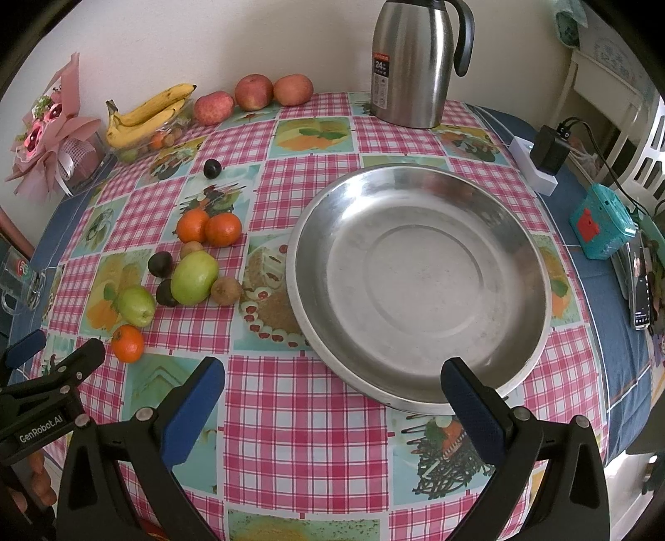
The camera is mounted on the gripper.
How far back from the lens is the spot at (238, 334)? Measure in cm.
19.9
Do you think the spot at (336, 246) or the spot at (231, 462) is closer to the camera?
spot at (231, 462)
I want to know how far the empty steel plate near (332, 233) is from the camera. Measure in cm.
23.2
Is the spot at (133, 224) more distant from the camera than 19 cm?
Yes.
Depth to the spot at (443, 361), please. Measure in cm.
18.0
